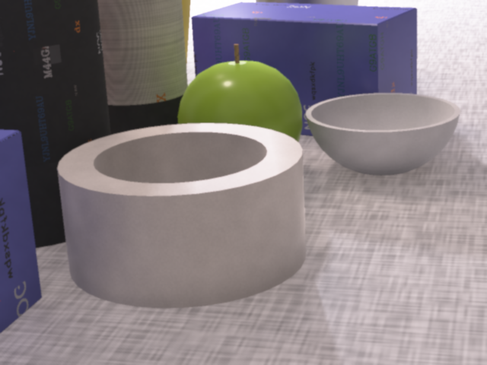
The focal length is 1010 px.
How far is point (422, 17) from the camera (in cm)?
102.5
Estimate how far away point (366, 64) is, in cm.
59.9
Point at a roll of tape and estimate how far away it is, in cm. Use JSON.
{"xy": [183, 220], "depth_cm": 39.5}
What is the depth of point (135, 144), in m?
0.47
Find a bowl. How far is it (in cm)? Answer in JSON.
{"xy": [383, 144], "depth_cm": 52.4}
